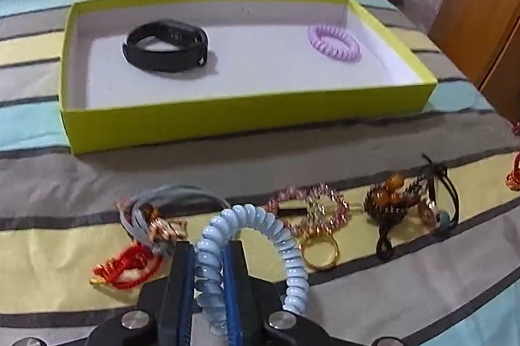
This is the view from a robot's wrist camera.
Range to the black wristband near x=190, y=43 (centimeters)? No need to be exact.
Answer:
The camera is 27 centimeters from the black wristband near x=190, y=43.
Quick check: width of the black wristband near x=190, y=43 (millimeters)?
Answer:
The black wristband near x=190, y=43: about 64 millimeters.
